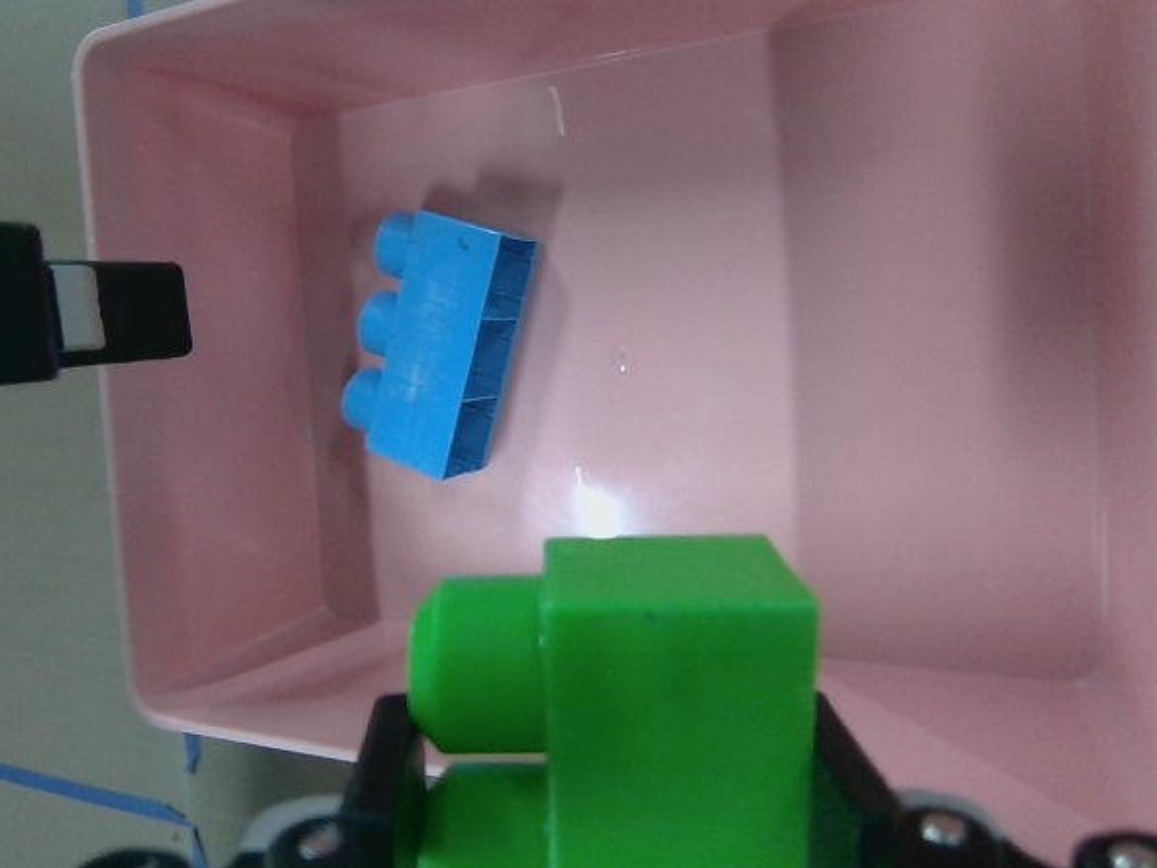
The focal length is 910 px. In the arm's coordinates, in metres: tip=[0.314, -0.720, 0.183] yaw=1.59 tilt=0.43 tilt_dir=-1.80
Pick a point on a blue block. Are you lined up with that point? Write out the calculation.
Blue block: pixel (442, 334)
Spot straight below the gripper: (600, 739)
Error right in the picture ~ -0.112 m
Error up in the picture ~ 0.086 m
Picture right, in the arm's axes = (cos(yaw), sin(yaw)) = (cos(1.59), sin(1.59)) = (-0.019, 1.000)
Picture up, in the arm's axes = (-sin(yaw), cos(yaw)) = (-1.000, -0.019)
Move = error right * picture right + error up * picture up = -0.112 * (-0.019, 1.000) + 0.086 * (-1.000, -0.019) = (-0.084, -0.114) m
Target = tip + move = (0.314, -0.720) + (-0.084, -0.114) = (0.230, -0.834) m
Distance to move = sqrt((-0.084)**2 + (-0.114)**2) = 0.142 m
Lined up (within 0.02 m)? 0.142 >= 0.02, so no
